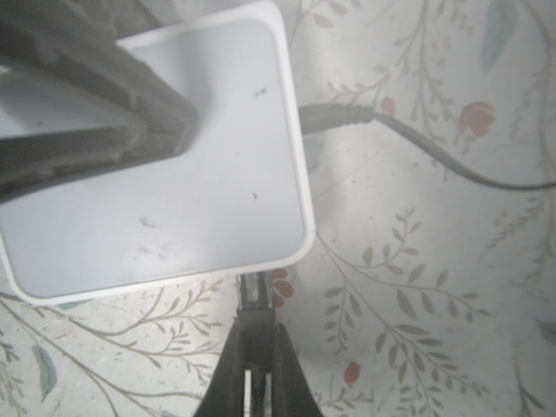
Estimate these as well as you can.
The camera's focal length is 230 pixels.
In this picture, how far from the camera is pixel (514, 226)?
It's roughly 9.4 cm from the lens.
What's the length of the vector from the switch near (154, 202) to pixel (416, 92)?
It comes to 9.7 cm.
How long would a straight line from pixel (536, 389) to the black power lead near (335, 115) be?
Approximately 12.9 cm.
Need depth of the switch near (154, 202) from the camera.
It's 7.3 cm away.
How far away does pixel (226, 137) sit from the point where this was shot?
Around 7.1 cm.
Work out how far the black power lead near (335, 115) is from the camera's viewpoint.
Roughly 8.4 cm from the viewpoint.
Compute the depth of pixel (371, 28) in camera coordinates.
Maybe 8.3 cm.
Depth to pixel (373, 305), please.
It's about 9.8 cm away.
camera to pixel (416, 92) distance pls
Roughly 8.6 cm.
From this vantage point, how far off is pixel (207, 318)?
Looks like 9.8 cm.
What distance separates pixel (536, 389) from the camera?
10.3 cm, roughly.
